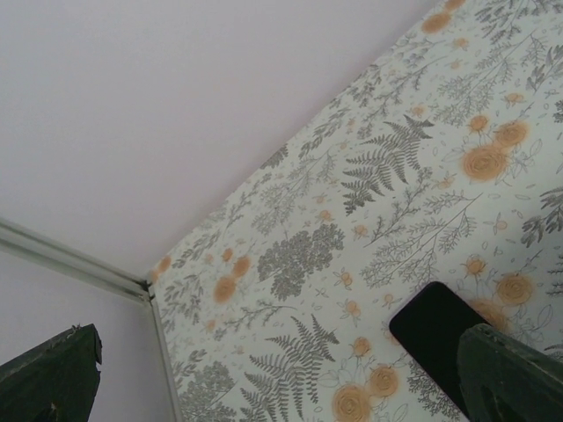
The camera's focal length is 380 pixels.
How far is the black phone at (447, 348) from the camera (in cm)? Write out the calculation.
Actual size ≈ 7.0 cm
Endpoints: (424, 370), (482, 317)
Apparent size = √((482 - 424)² + (370 - 317)²) = 79 px
Depth = focal length × actual size / apparent size = 380 × 7.0 / 79 = 33.7 cm
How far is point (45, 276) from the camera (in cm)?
54.8
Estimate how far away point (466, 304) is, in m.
0.347
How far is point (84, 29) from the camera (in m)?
0.429
